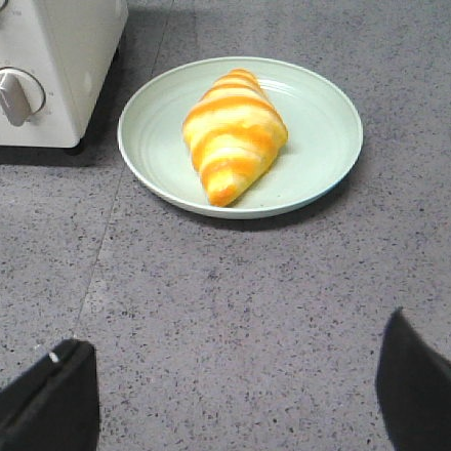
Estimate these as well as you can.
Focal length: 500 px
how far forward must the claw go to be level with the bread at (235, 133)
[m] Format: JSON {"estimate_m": 0.281}
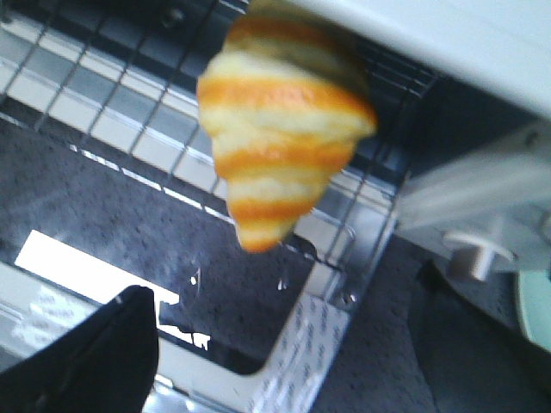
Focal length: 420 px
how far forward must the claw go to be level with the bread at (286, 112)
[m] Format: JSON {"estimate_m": 0.078}
